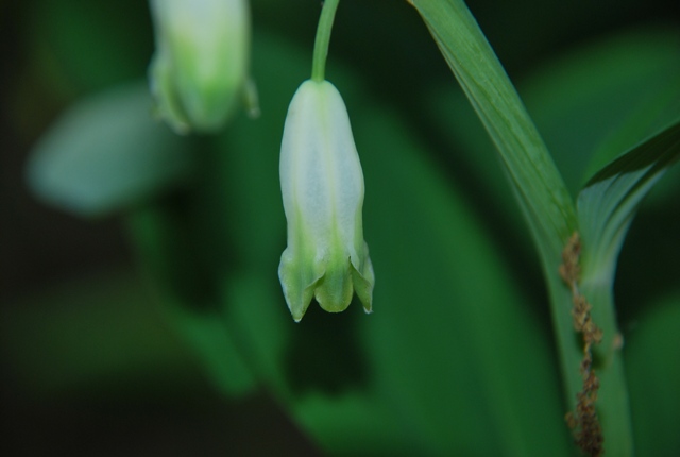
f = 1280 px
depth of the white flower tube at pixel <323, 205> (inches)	4.1
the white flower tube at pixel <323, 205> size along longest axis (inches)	0.7
